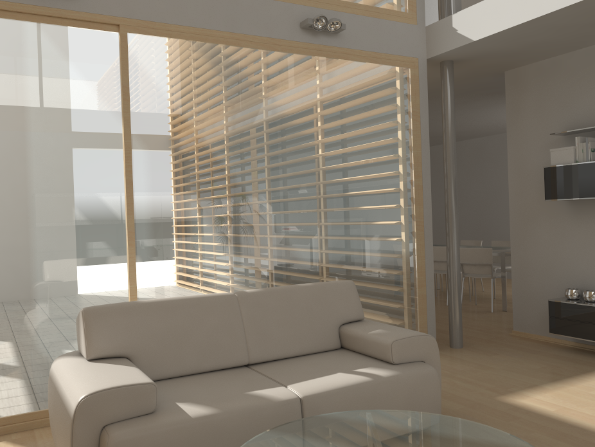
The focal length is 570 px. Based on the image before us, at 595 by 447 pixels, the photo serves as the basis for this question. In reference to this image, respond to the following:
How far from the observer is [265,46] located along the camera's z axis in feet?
14.6

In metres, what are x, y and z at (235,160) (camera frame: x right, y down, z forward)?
(-0.47, -0.48, 4.32)

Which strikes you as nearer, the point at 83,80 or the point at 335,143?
the point at 83,80

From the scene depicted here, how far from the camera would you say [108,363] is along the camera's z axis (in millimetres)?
2891

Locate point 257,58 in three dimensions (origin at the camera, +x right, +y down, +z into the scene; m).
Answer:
(-0.31, -1.28, 4.42)

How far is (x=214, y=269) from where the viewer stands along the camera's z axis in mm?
4227

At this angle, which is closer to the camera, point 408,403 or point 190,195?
point 408,403

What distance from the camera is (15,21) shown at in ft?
11.8

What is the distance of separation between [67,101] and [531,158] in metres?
4.25

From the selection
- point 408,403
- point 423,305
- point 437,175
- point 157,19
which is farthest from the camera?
point 437,175

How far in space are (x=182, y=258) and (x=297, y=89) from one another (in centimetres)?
165

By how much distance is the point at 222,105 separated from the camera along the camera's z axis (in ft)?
14.0

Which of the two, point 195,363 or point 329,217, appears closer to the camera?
point 195,363

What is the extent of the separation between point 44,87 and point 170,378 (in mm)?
2055

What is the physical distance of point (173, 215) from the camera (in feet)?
13.4

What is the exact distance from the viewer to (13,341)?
3592 mm

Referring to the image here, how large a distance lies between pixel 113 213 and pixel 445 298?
590 cm

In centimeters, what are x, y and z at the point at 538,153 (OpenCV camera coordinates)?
(234, -68, 554)

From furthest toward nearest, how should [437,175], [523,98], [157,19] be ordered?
[437,175], [523,98], [157,19]

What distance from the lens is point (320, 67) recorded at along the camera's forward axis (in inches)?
185

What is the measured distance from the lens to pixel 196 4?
4.17 metres

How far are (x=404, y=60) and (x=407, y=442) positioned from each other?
12.2 ft

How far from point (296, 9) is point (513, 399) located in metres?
3.34
